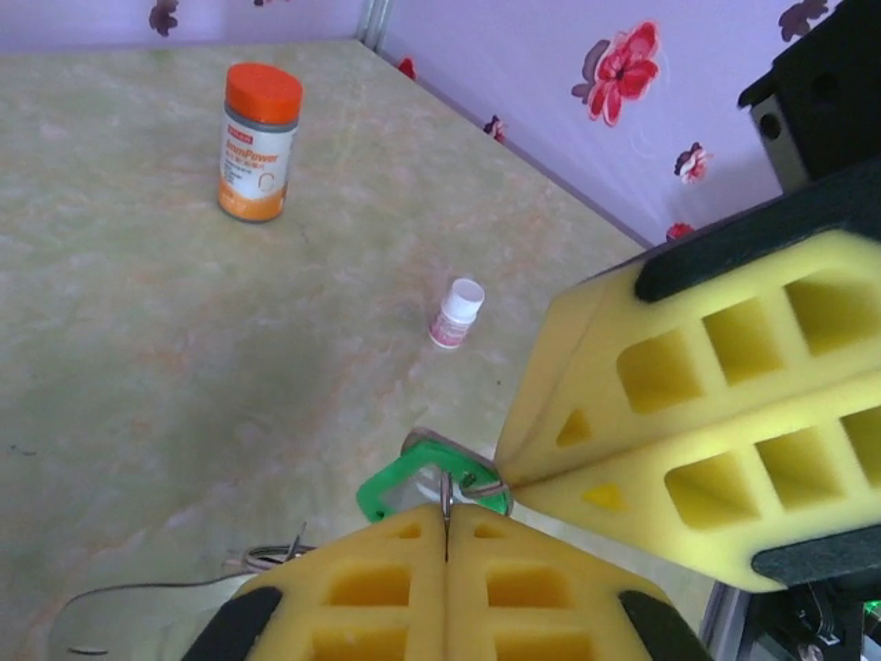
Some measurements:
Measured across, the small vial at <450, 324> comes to 2.5 cm.
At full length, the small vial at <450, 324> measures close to 5.7 cm.
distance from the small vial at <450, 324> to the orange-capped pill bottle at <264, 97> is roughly 20.3 cm
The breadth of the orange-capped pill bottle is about 5.0 cm.
